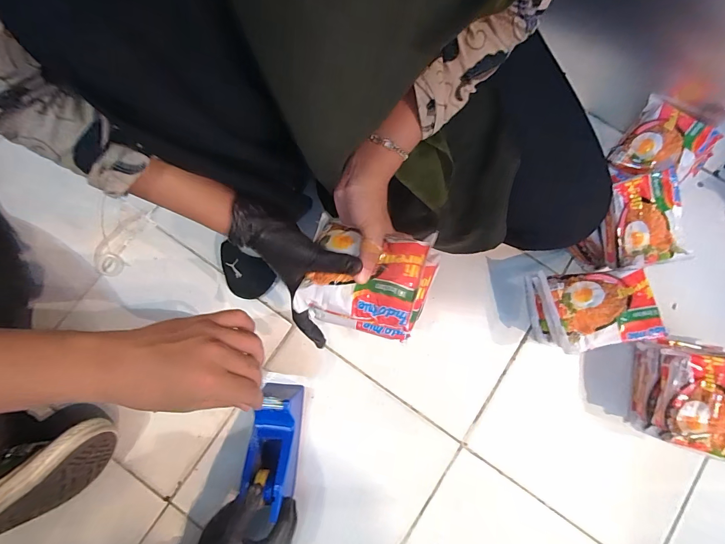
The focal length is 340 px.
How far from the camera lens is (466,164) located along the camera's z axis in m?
0.405

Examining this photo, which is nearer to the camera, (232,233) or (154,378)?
(154,378)

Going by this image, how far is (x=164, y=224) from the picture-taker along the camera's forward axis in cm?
56.1

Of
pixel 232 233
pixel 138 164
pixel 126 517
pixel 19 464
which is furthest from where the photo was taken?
pixel 126 517

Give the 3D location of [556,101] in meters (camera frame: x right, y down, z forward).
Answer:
(0.239, -0.210, 0.421)

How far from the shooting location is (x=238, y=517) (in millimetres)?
405

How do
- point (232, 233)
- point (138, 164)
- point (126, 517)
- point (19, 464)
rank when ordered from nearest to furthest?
point (138, 164)
point (232, 233)
point (19, 464)
point (126, 517)

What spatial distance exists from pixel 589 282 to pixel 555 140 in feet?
0.616

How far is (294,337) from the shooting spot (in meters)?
0.528

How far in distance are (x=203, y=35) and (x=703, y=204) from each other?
0.771 m

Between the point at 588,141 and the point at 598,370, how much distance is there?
334 mm

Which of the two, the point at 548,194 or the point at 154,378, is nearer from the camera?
the point at 154,378

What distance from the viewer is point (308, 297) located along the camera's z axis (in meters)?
0.353

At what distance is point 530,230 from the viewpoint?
1.488 ft

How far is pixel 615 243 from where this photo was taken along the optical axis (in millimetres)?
469

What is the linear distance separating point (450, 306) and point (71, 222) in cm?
63.4

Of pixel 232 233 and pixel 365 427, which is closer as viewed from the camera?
pixel 232 233

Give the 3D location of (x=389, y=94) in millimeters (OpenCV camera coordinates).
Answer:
(22, -144, 277)

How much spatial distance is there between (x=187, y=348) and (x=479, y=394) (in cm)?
40.6

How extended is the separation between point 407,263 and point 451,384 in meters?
0.259

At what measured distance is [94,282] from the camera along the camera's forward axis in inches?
21.67

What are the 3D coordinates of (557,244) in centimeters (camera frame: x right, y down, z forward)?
(25.6, -3.6, 44.9)

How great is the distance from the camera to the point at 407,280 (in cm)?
33.9
